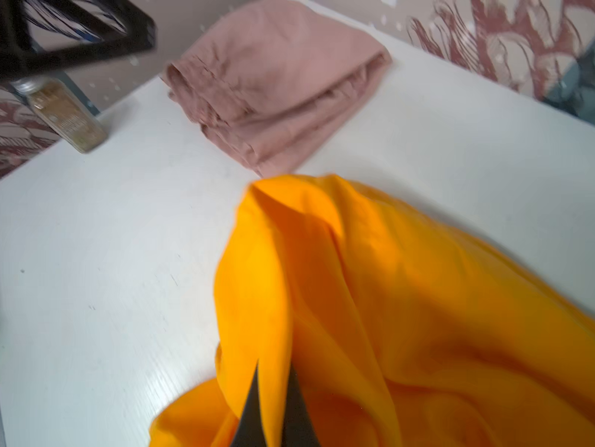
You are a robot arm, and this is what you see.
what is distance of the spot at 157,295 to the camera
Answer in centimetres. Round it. The depth of the spot at 157,295 is 28 centimetres.
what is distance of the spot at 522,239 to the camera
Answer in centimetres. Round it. The depth of the spot at 522,239 is 28 centimetres.
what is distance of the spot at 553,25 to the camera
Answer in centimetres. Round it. The depth of the spot at 553,25 is 32 centimetres.
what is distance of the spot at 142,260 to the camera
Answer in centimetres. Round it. The depth of the spot at 142,260 is 30 centimetres.
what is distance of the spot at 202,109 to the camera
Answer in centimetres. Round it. The depth of the spot at 202,109 is 35 centimetres.
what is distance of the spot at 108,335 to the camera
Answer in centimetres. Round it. The depth of the spot at 108,335 is 26 centimetres.
